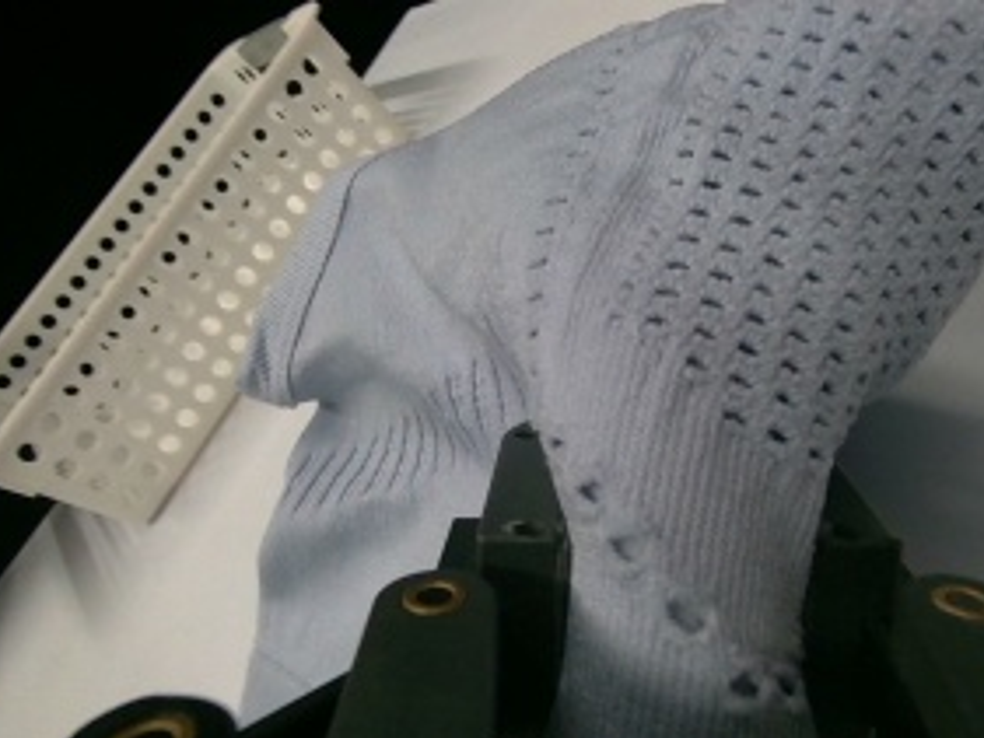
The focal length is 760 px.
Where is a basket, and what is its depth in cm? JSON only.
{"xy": [96, 393], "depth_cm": 32.7}
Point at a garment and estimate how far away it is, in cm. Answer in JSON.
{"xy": [656, 264], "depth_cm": 7.5}
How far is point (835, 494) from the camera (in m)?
0.083
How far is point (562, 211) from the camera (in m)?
0.083
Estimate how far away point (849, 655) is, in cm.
7.6
